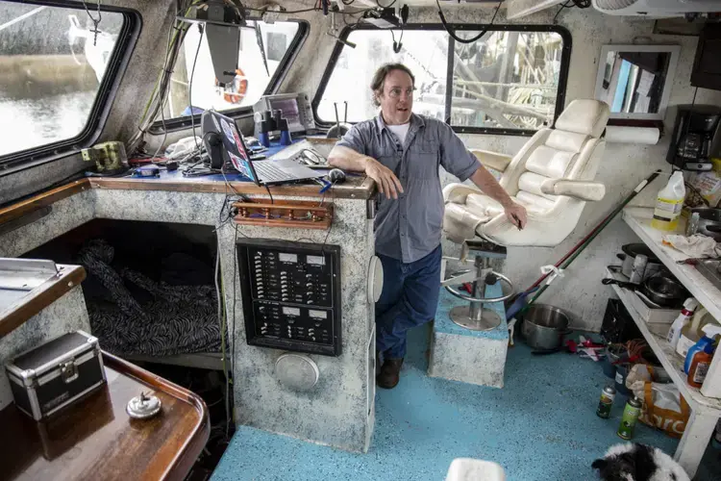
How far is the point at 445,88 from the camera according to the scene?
3711 mm

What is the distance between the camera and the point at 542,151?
3.28m

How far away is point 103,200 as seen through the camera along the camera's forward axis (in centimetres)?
217

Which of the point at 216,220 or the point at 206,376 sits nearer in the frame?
the point at 216,220

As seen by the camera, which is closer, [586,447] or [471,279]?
[586,447]

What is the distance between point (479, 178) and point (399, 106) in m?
0.59

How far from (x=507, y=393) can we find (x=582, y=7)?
2556 millimetres

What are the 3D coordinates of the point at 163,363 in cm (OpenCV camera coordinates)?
(-114, 71, 275)

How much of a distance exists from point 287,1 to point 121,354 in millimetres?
2362

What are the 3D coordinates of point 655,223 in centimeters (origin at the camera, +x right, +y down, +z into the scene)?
(190, -11, 305)

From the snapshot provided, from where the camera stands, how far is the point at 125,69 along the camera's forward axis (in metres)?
2.29

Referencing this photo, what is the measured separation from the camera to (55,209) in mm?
2008

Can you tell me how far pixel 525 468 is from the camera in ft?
7.74

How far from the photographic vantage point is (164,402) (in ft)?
4.21

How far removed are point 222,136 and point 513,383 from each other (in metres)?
2.30

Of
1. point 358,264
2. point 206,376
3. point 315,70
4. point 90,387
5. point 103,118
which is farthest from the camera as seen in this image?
point 315,70

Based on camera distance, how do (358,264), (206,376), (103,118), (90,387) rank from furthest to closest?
(206,376), (103,118), (358,264), (90,387)

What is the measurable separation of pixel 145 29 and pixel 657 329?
3.12m

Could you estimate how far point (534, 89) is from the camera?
3.64m

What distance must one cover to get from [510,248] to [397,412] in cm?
177

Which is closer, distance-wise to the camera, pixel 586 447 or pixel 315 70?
pixel 586 447

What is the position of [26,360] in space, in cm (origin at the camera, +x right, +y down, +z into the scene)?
(-87, 31, 123)

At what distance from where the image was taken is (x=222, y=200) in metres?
2.05
